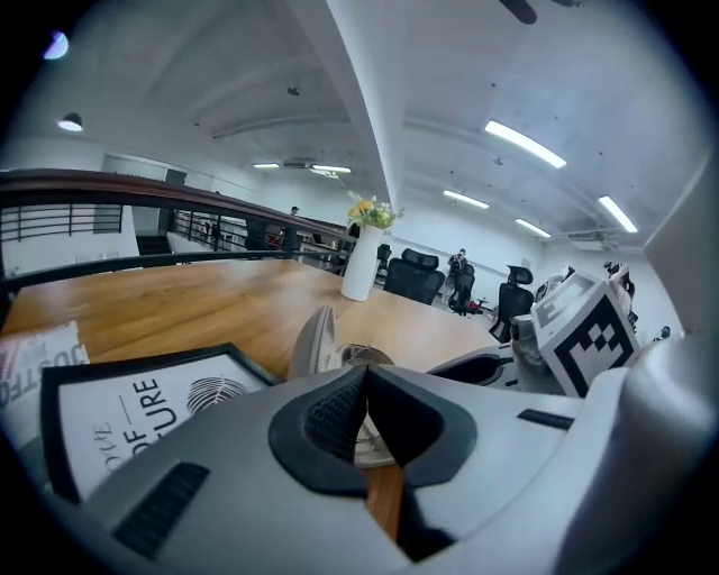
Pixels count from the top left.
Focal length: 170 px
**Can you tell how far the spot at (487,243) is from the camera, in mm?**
4566 mm

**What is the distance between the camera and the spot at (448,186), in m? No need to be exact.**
4.22 m

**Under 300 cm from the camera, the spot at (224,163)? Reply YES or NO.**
NO

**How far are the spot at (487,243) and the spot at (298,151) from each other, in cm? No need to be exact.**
646 cm

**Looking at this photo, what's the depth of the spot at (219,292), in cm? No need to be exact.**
31 cm

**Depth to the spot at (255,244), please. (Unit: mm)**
2706 mm

